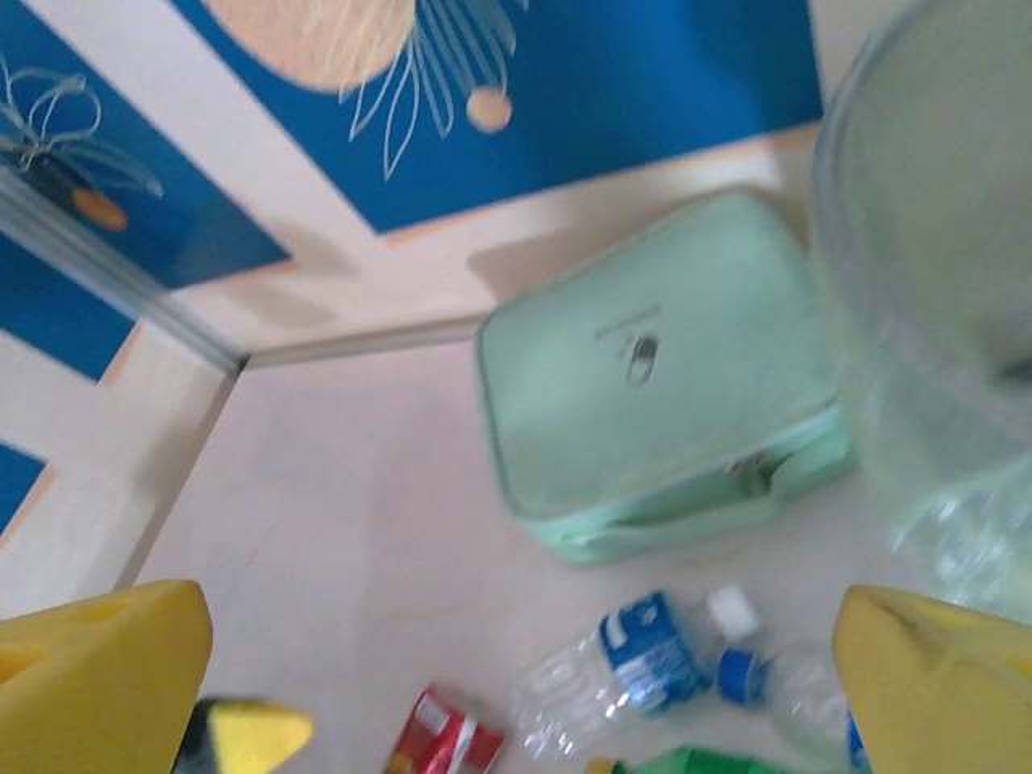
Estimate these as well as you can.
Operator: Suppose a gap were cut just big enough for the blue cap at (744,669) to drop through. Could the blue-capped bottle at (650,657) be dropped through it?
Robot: no
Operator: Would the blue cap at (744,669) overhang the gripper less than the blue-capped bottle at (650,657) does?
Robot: yes
